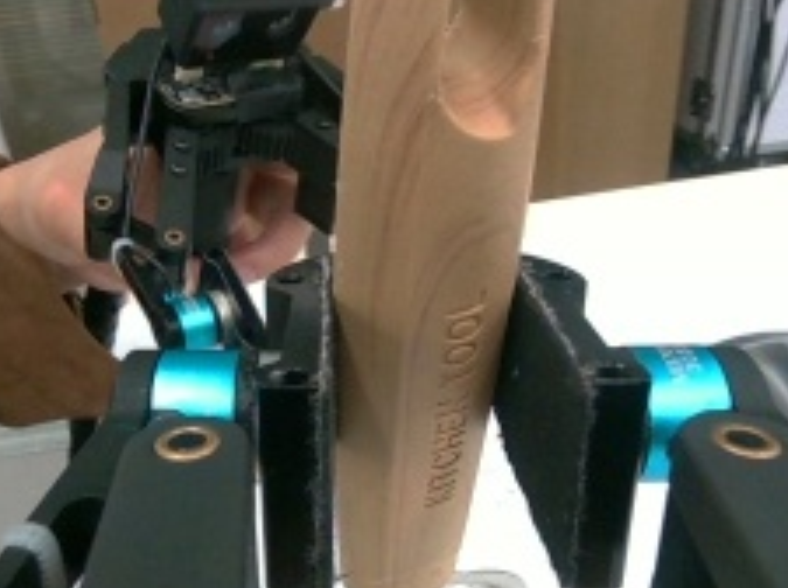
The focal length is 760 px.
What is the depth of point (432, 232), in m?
0.085
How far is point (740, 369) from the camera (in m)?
0.082
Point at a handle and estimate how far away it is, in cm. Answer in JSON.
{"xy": [439, 134], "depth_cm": 7.9}
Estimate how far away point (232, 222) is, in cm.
28.2
